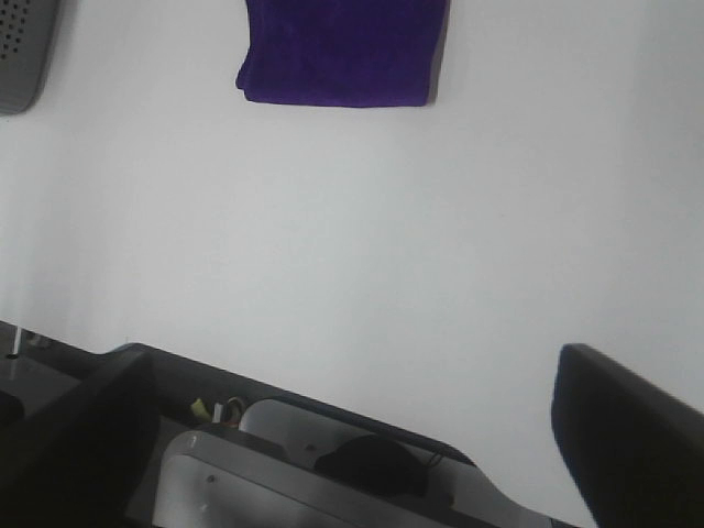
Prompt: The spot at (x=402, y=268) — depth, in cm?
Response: I'd say 42.1 centimeters.

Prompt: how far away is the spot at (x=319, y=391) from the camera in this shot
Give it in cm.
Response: It's about 44.8 centimeters away.

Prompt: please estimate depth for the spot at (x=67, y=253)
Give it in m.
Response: Roughly 0.574 meters.

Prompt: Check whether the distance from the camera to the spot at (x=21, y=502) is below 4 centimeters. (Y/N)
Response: N

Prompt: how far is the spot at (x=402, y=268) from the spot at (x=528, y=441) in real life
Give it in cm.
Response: About 14.8 centimeters, straight-line.

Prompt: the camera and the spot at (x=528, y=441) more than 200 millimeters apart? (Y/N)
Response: Y

